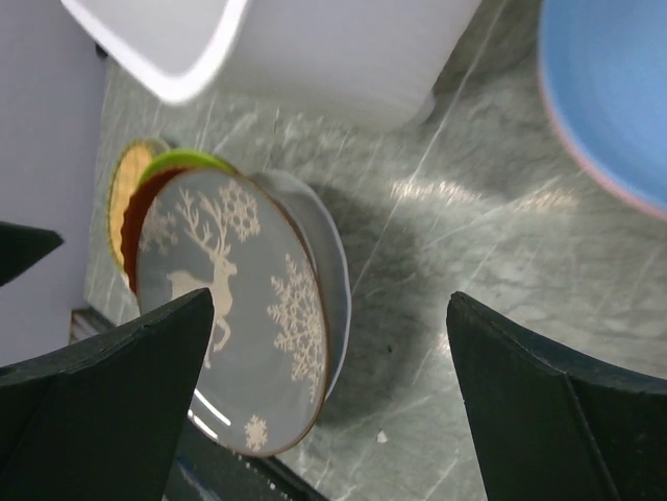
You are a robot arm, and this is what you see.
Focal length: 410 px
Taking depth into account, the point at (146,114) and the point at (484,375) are 62 cm apart.
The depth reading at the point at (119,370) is 9 cm.
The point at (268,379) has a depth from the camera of 30 cm.
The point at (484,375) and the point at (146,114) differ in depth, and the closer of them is the point at (484,375).
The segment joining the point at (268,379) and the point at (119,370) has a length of 22 cm.
